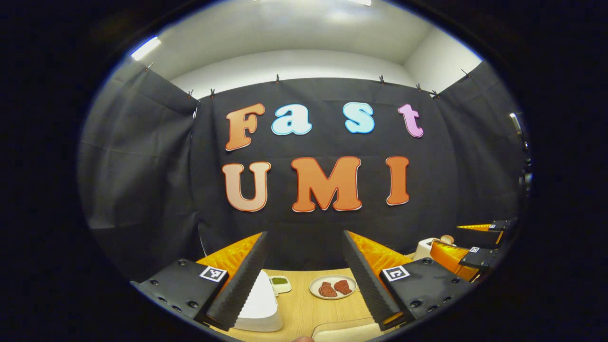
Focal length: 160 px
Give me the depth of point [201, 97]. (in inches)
37.4

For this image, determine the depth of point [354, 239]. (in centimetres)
12.3

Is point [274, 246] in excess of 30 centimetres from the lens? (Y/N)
Y

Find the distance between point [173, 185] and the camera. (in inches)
26.6

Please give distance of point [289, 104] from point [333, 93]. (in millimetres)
288

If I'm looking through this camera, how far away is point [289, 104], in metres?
0.853

